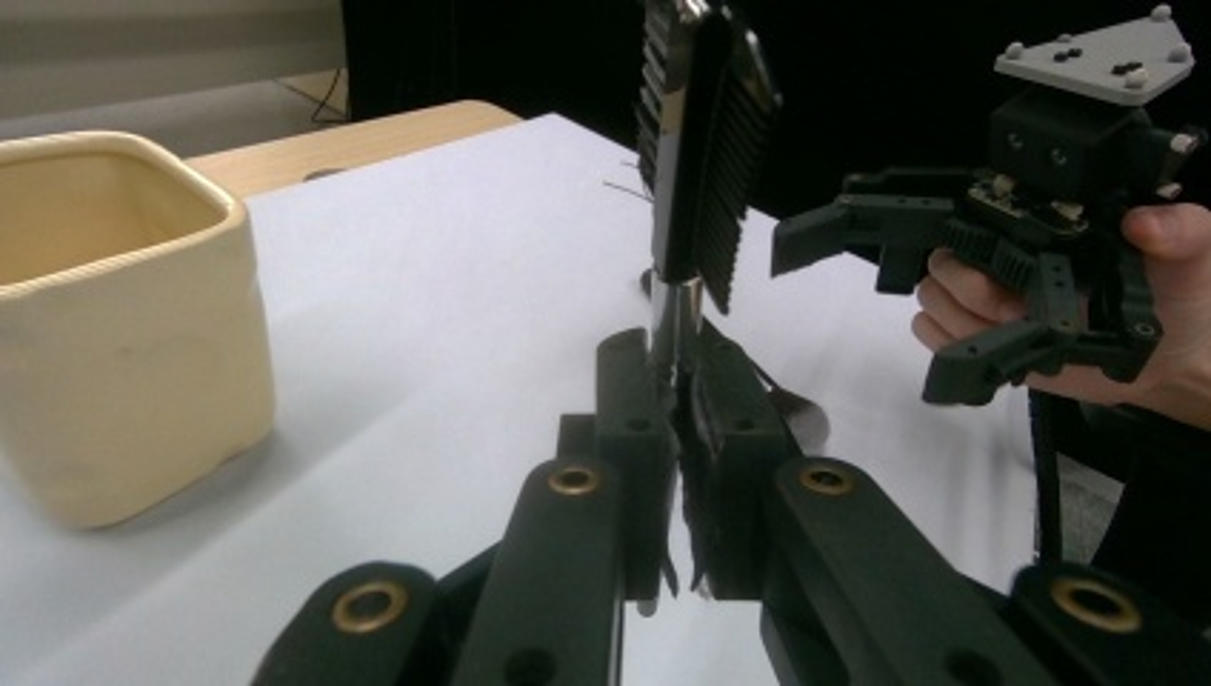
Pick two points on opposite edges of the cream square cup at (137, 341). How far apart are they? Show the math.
Actual span ≈ 13.3 cm
Edges: (137, 138), (137, 513)
Span in the image = 513 - 138 = 375 px
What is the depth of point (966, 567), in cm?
30.2
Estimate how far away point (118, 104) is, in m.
1.38
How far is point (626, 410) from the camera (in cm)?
8.2
